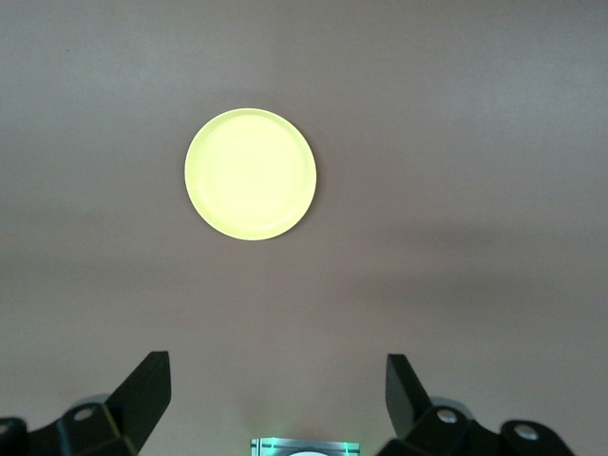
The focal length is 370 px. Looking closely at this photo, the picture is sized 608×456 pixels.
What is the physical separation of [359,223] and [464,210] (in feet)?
0.509

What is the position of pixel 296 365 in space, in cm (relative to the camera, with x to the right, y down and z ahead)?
(-1.6, 22.4, 60.5)

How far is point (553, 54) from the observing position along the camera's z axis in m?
0.491

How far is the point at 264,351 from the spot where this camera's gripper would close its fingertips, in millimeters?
462

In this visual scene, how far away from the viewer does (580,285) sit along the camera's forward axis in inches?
22.23

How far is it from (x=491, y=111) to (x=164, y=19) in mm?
465

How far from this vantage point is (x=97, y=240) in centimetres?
56.3

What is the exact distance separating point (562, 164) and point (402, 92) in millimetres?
256

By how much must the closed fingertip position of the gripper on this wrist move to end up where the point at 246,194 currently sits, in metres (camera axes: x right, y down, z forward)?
(-0.077, -0.111, 0.374)

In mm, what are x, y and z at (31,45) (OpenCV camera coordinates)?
(-377, -253, 500)

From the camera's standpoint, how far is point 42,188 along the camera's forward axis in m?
0.545

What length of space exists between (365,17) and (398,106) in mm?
124

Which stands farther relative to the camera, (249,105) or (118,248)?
(118,248)

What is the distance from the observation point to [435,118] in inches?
20.19

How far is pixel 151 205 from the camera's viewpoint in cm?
54.9

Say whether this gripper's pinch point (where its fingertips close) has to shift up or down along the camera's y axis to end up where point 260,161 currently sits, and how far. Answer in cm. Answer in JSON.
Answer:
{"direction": "up", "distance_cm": 15.8}

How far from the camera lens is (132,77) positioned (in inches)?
19.98

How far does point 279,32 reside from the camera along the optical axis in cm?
49.1

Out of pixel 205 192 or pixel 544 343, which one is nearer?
pixel 205 192

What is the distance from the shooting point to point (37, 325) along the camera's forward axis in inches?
23.50

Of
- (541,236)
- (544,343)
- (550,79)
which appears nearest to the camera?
(550,79)

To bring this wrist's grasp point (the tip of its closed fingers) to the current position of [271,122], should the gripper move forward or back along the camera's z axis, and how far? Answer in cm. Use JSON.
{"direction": "forward", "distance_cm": 34.7}

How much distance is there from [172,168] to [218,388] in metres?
0.369

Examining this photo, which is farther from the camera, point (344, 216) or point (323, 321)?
point (323, 321)

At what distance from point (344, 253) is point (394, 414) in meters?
0.428

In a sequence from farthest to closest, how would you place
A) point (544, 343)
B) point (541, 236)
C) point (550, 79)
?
point (544, 343), point (541, 236), point (550, 79)

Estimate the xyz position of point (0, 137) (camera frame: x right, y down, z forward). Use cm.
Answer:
(-44.4, -13.4, 52.9)
